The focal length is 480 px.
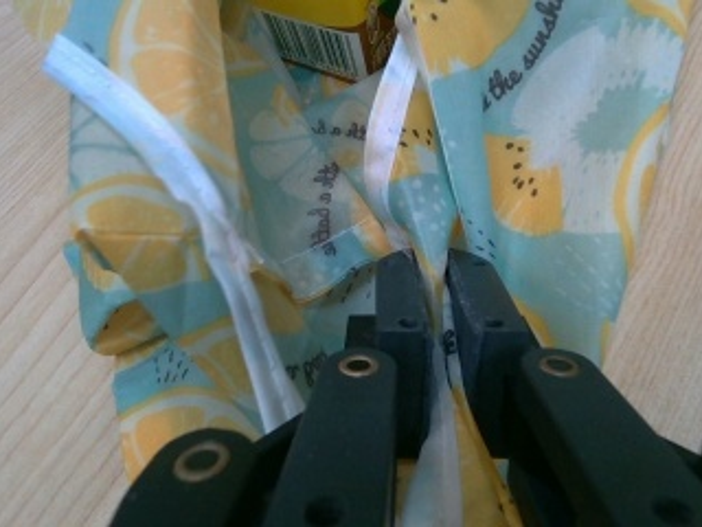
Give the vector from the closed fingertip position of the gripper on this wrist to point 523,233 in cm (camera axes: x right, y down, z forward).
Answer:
(2.5, -1.5, 0.1)

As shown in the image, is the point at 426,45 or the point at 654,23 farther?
the point at 654,23

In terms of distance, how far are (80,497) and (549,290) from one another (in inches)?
5.07

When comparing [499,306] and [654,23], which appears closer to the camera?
[499,306]

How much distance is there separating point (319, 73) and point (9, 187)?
0.114 meters

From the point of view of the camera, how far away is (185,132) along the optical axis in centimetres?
9.2

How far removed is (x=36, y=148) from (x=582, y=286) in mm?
185

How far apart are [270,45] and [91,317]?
3.86 inches

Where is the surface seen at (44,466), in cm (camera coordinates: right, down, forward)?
(-8.2, 5.4, 13.2)

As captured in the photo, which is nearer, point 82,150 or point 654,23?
point 82,150

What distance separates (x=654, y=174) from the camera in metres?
0.122

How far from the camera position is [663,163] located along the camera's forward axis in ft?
0.419

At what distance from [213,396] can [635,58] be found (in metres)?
0.138

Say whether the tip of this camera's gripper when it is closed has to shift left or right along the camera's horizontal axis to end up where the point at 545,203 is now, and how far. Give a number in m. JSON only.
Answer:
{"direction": "right", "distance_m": 0.031}

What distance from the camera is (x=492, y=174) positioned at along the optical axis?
0.391 ft

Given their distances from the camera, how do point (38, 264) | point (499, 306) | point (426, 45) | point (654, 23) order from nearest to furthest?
point (499, 306) < point (426, 45) < point (654, 23) < point (38, 264)

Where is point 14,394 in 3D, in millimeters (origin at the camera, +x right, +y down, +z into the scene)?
(-96, 37, 142)

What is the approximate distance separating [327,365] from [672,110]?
0.131 meters

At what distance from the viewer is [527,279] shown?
10.8cm

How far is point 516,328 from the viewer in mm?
76

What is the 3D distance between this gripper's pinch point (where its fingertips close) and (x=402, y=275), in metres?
0.019

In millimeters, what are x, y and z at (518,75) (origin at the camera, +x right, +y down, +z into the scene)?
(45, -50, 125)

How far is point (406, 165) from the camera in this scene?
10.9 cm

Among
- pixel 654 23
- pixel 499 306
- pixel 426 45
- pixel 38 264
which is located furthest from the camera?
pixel 38 264

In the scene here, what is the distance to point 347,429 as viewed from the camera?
59 mm

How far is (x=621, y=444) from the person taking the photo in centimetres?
5.3

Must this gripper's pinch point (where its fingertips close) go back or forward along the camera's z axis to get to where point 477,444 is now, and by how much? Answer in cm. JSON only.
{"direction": "back", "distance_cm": 3.3}
